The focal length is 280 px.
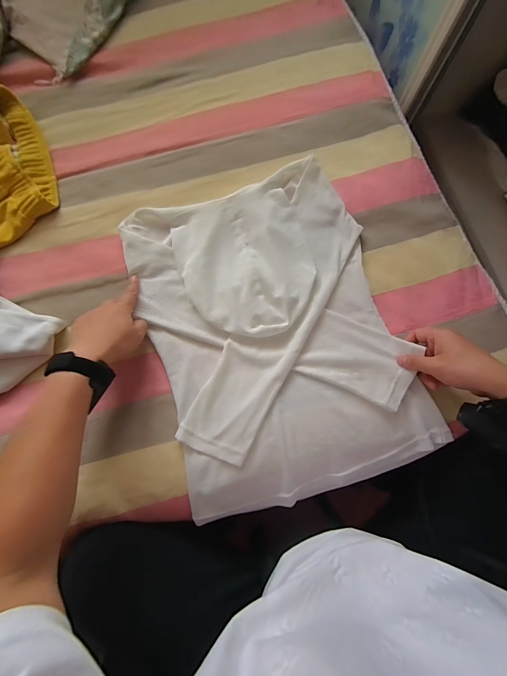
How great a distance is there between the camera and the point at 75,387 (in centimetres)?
33.3

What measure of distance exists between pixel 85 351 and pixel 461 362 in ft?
1.58

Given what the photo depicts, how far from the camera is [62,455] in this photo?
310 millimetres

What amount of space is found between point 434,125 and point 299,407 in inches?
31.40

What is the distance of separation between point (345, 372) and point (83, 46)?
84.6 cm

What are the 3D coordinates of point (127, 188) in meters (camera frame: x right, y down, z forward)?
(-0.244, -0.292, 0.556)

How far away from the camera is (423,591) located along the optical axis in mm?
284

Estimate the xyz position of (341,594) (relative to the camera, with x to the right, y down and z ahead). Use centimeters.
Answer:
(9.4, 27.3, 29.7)

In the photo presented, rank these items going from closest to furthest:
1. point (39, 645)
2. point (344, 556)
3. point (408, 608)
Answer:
point (39, 645) → point (408, 608) → point (344, 556)

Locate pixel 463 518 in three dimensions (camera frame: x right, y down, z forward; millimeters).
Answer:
(317, 272, 413)

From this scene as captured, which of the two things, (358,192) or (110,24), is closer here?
(358,192)

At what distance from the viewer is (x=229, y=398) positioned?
440 mm

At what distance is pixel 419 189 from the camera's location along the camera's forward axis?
0.51 m

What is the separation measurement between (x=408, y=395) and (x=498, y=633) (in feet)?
0.84

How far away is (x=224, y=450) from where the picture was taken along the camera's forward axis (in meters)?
0.42

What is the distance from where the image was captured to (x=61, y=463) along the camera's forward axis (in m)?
0.31

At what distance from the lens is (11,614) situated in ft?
0.70

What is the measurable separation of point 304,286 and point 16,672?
1.574 feet

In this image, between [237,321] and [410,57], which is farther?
[410,57]

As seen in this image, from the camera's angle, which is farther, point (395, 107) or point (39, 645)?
point (395, 107)

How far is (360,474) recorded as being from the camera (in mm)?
434

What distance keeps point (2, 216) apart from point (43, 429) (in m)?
0.45

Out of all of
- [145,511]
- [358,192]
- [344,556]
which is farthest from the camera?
[358,192]
